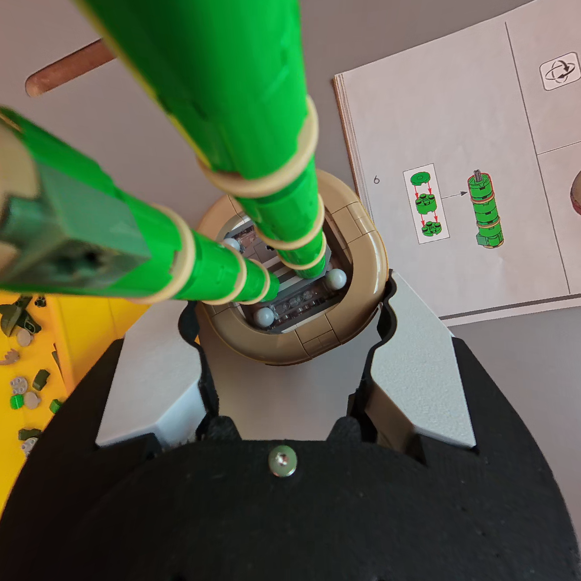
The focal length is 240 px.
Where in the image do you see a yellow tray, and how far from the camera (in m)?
(85, 330), 0.097 m

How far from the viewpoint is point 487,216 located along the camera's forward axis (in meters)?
0.148

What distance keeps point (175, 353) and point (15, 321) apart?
23.7 centimetres

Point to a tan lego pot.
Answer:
[355,251]

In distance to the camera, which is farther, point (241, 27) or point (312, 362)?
point (312, 362)

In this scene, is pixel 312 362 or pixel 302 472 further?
pixel 312 362

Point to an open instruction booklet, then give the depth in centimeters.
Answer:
(471, 141), 14.9 centimeters

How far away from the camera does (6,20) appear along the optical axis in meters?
0.214

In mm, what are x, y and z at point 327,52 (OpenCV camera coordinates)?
(25, -161, 164)

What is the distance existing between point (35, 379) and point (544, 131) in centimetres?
40.5

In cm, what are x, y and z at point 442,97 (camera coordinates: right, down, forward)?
(9.5, -12.0, 15.2)

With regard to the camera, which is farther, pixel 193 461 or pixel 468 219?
pixel 468 219

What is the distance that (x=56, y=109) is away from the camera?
0.677 ft

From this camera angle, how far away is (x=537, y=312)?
0.478ft

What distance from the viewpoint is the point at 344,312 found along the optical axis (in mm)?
112

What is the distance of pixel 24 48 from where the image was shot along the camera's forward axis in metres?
0.211

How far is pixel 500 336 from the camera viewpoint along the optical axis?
0.491ft

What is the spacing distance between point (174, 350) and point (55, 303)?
1.93 inches

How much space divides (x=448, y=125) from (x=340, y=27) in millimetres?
98

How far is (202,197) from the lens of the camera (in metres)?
0.184
